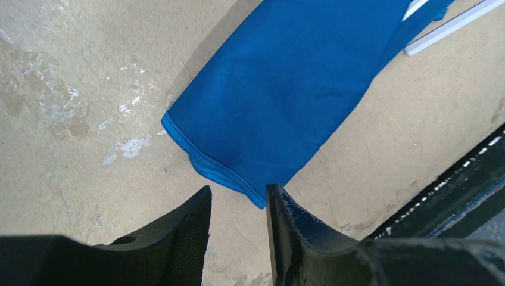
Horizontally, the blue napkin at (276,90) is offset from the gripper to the right.
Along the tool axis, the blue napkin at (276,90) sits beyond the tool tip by 5.8 centimeters.
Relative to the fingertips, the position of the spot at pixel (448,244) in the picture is lower.
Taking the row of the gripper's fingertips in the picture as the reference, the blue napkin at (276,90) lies above it.
